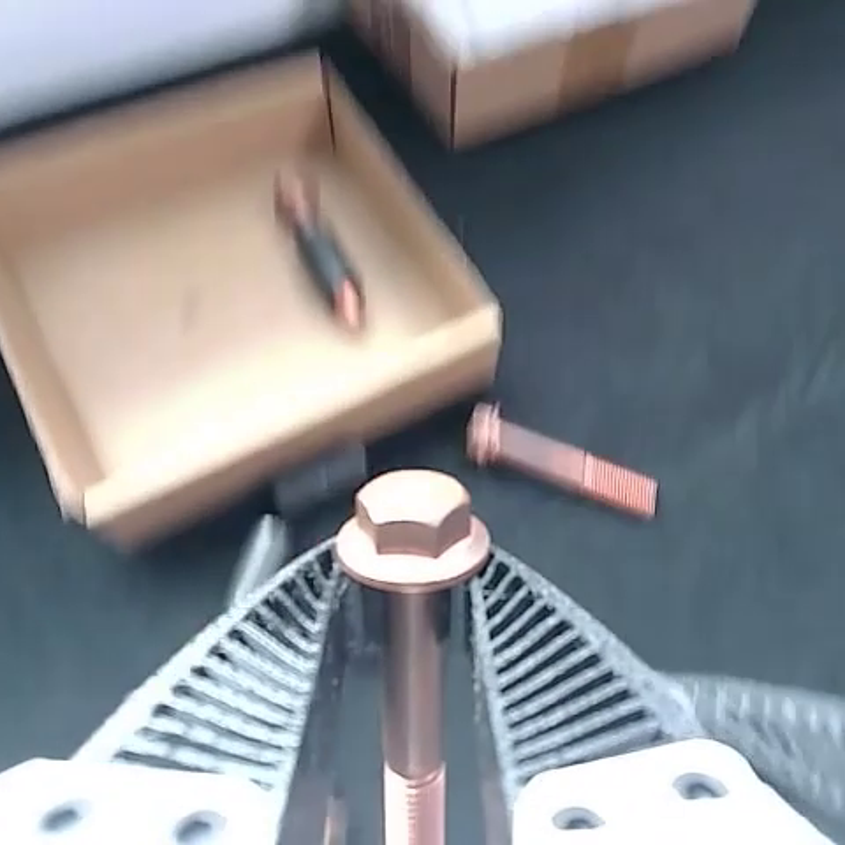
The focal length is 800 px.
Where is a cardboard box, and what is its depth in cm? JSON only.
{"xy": [132, 317], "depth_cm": 32.0}
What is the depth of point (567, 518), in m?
0.306
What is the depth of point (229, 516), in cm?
29.0
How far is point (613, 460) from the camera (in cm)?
31.9
